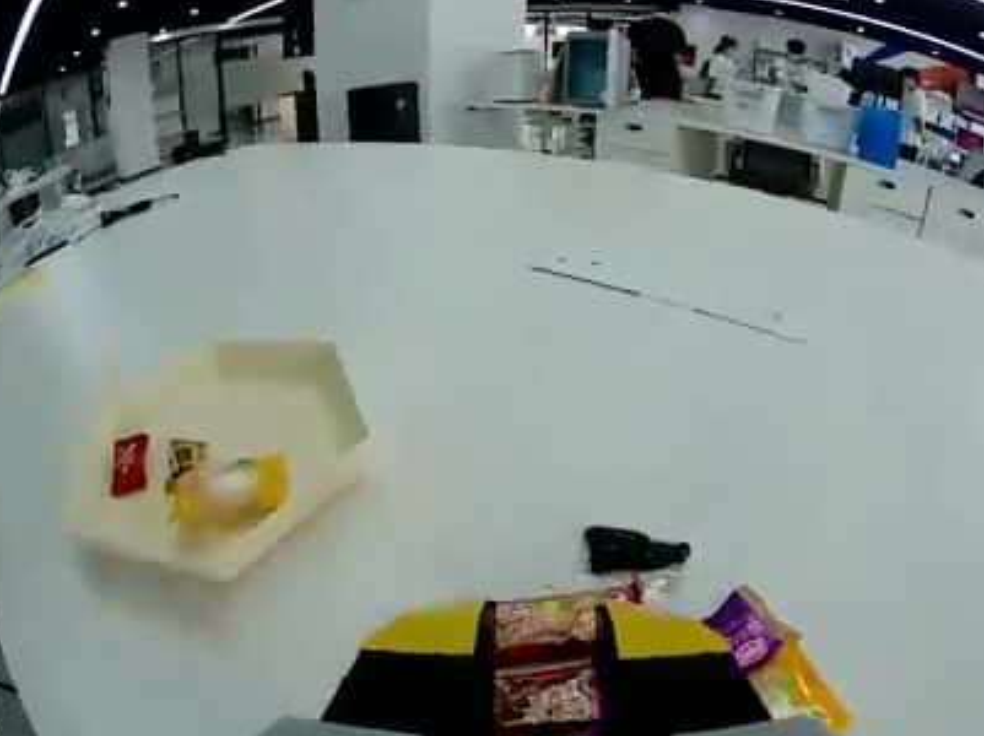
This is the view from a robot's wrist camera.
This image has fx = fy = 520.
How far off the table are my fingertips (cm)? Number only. 9.5
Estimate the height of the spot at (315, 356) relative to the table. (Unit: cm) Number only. 2.8
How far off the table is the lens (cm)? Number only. 21.2
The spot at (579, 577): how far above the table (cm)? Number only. 0.0
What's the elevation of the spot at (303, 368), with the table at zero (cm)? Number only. 2.0
